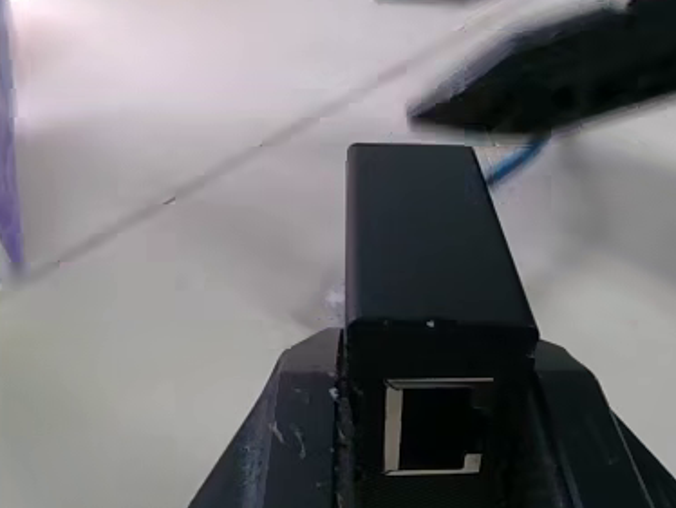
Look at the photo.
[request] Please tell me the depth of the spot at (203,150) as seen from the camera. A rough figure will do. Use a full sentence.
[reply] From the lens, the spot at (203,150) is about 0.25 metres away.
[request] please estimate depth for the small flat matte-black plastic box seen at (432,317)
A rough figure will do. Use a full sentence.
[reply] The range from the camera to the small flat matte-black plastic box seen at (432,317) is 0.07 metres.
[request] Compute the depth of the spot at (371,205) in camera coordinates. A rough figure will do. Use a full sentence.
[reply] The depth of the spot at (371,205) is 0.09 metres.
